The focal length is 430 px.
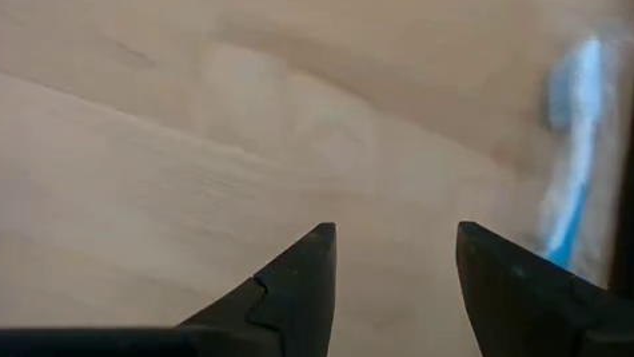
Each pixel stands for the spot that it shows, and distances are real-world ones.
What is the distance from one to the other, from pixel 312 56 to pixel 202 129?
0.04 meters

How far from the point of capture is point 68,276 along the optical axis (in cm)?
13.6

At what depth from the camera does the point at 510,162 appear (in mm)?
146

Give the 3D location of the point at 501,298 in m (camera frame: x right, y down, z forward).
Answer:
(0.034, 0.022, 0.078)

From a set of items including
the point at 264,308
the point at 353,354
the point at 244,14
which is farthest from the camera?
the point at 244,14

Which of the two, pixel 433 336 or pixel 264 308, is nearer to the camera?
pixel 264 308

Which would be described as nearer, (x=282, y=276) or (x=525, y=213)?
(x=282, y=276)

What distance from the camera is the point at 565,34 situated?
0.510ft

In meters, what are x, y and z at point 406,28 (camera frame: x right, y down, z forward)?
(0.033, -0.055, 0.154)

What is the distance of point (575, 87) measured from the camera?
14.6cm

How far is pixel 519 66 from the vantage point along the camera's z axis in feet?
0.50

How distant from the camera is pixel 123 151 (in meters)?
0.14

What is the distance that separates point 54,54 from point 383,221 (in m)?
0.12

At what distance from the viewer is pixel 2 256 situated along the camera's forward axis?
0.446 feet

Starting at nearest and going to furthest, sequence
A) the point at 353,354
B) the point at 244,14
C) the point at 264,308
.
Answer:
the point at 264,308, the point at 353,354, the point at 244,14

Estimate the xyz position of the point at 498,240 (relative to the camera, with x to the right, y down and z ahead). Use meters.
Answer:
(0.039, 0.013, 0.091)

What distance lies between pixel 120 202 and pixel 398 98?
3.82 inches

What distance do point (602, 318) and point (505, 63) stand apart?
11.8 cm

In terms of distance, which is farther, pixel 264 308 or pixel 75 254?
pixel 75 254

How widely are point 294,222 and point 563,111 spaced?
104mm

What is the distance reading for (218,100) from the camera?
0.15 m

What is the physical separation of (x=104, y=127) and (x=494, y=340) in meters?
0.13

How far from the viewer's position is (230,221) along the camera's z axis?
0.14 m
